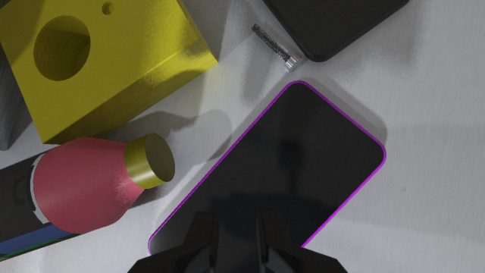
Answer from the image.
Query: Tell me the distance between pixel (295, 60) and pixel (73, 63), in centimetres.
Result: 16.2
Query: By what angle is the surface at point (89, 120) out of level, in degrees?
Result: 90
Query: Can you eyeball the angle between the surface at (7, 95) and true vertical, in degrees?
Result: 0
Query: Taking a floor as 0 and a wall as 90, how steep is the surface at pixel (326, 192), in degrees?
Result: 0
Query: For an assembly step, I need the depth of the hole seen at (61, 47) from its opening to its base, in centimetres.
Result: 3.1
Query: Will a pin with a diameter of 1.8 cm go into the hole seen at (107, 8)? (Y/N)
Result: N.
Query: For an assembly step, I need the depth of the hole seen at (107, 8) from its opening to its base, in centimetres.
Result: 0.3
